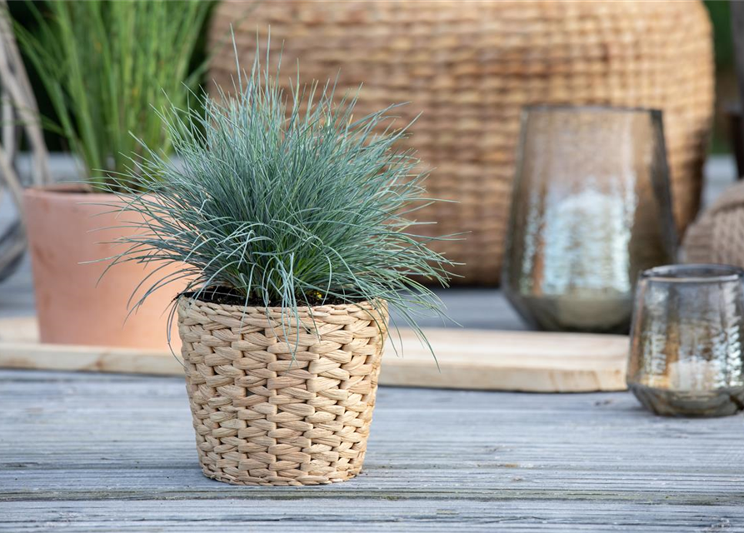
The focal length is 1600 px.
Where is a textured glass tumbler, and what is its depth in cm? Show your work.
Pixel: (586, 216)
Edges: (566, 329), (606, 107)
Span in the image = √((606 − 566)² + (329 − 107)²) = 226 px
Physical span ≈ 22.2 cm
Depth = focal length × physical span ÷ span in the image = 1600 × 22.2 ÷ 226 = 157.2 cm
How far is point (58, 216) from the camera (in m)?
1.447
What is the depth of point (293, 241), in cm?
110.1
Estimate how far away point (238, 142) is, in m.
1.104
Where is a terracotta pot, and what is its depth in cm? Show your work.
Pixel: (78, 281)
Edges: (35, 188), (133, 346)
Span in the image = √((133 − 35)² + (346 − 188)²) = 186 px
Physical span ≈ 17.0 cm
Depth = focal length × physical span ÷ span in the image = 1600 × 17.0 ÷ 186 = 146.2 cm
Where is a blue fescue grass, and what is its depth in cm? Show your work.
Pixel: (284, 201)
Edges: (129, 171), (451, 263)
Span in the image = √((451 − 129)² + (263 − 171)²) = 335 px
Physical span ≈ 23.4 cm
Depth = focal length × physical span ÷ span in the image = 1600 × 23.4 ÷ 335 = 111.8 cm
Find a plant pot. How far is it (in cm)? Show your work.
Pixel: (281, 389)
Edges: (186, 381), (374, 399)
Span in the image = √((374 − 186)² + (399 − 381)²) = 189 px
Physical span ≈ 13.0 cm
Depth = focal length × physical span ÷ span in the image = 1600 × 13.0 ÷ 189 = 110.1 cm
